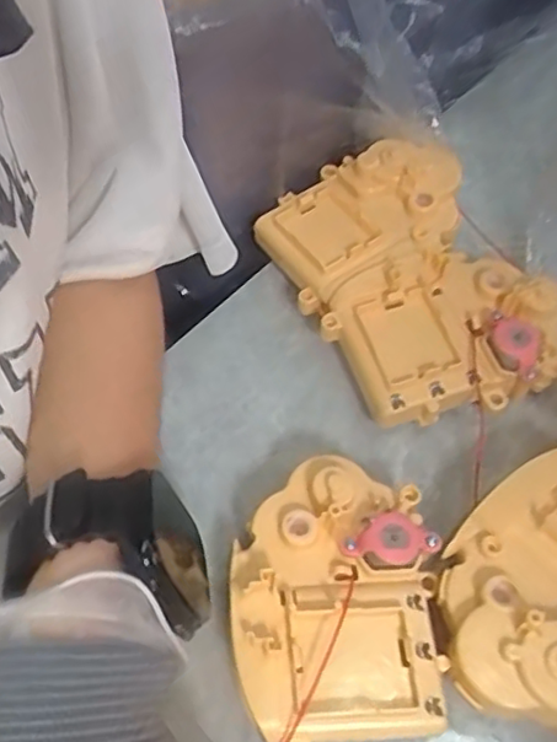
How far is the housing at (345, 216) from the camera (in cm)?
36.3
